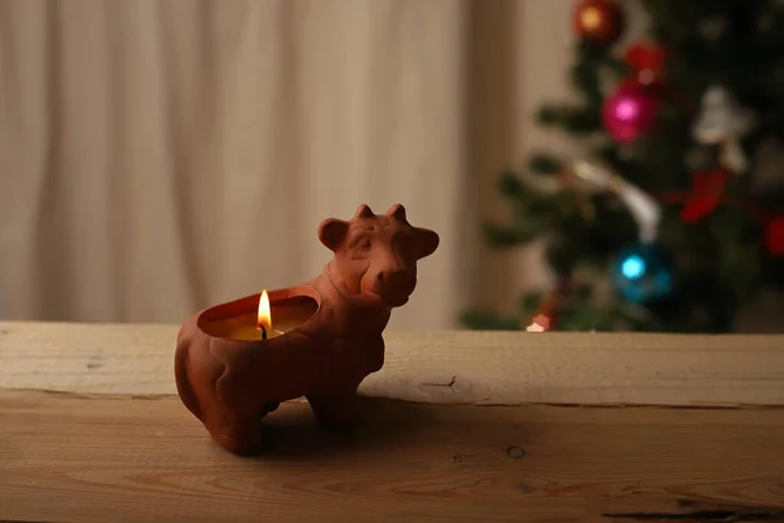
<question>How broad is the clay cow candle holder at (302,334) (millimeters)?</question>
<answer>80 mm wide.</answer>
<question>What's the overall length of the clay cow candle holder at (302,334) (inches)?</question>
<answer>close to 6.0 in</answer>
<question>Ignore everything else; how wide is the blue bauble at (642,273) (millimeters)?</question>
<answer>Just about 53 mm.</answer>
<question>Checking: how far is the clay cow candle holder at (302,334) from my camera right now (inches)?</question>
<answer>25.5 in or so.</answer>
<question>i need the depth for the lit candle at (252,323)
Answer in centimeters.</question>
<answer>I'd say 68.6 cm.</answer>
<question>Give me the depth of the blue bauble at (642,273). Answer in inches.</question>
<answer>It's about 40.7 in away.</answer>
